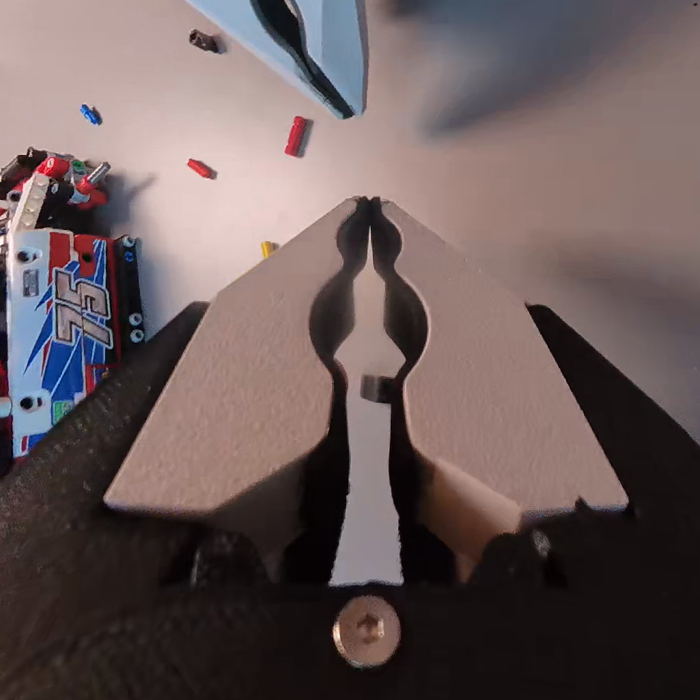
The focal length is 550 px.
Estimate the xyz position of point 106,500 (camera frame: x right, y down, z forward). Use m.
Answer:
(-0.028, 0.017, 0.071)

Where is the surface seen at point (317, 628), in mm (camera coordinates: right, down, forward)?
(-3, 24, 56)

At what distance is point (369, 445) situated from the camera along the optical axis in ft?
0.620

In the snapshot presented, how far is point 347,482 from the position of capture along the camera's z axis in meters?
0.193

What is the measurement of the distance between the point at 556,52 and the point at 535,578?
145mm

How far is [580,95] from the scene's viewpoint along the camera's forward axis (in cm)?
14.3

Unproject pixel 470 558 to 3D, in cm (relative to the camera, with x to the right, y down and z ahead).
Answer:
(1.6, 2.6, 7.9)

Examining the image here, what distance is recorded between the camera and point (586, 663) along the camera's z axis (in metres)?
0.053

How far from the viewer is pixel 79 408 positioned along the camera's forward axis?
81mm

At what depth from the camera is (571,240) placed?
14.6 cm

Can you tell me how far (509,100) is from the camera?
0.155 meters

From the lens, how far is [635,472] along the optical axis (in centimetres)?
7.1

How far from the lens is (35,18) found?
35.1 centimetres
